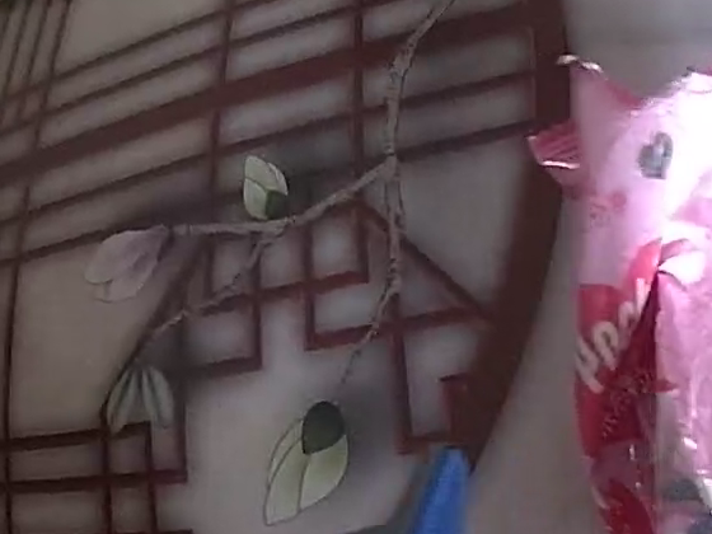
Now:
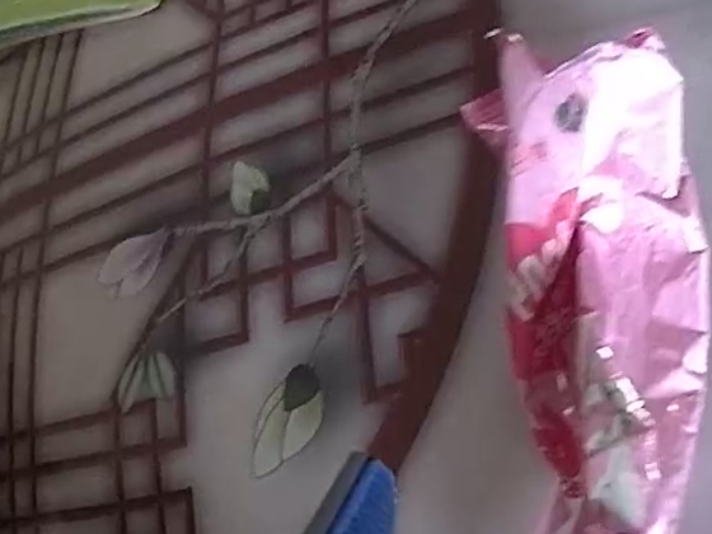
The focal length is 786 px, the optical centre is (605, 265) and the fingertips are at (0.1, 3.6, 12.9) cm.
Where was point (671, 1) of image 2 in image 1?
out of view
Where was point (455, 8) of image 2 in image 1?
out of view
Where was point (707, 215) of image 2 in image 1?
out of view
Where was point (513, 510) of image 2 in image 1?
out of view
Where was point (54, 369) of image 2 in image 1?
[33, 374]
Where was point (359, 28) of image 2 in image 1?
[397, 12]
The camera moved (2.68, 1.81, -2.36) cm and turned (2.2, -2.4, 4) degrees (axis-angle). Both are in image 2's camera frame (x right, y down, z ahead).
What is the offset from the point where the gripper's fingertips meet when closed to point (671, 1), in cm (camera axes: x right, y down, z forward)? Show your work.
Same point in image 1: out of view, so can't triangulate
Depth by eye ≈ 23.6 cm
Right of the camera ≈ 2.1 cm
Down from the camera ≈ -8.3 cm
Offset = (right, down, depth) − fingertips = (2.1, -8.3, 23.6) − (0.1, 3.6, 12.9) = (2.0, -11.9, 10.7) cm
Is that point where the fingertips would close? no
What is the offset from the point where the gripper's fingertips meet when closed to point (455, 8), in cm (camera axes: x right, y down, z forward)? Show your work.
Same point in image 1: out of view, so can't triangulate
Depth by eye ≈ 25.1 cm
Right of the camera ≈ -5.0 cm
Down from the camera ≈ -8.6 cm
Offset = (right, down, depth) − fingertips = (-5.0, -8.6, 25.1) − (0.1, 3.6, 12.9) = (-5.1, -12.2, 12.2) cm
Is that point where the fingertips would close? no
